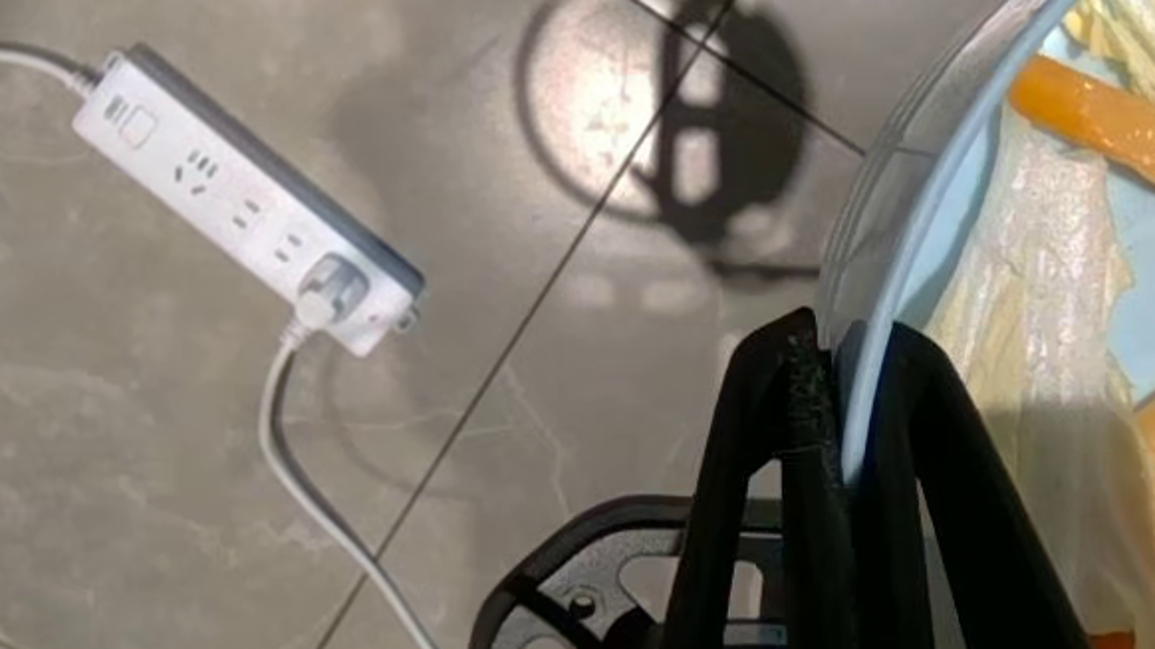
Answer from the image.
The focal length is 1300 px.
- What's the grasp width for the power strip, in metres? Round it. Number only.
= 0.06
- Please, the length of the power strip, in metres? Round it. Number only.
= 0.21
